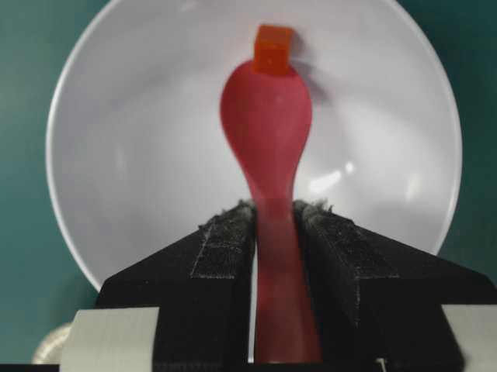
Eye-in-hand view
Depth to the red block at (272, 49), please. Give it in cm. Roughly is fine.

19

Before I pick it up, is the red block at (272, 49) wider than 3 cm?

no

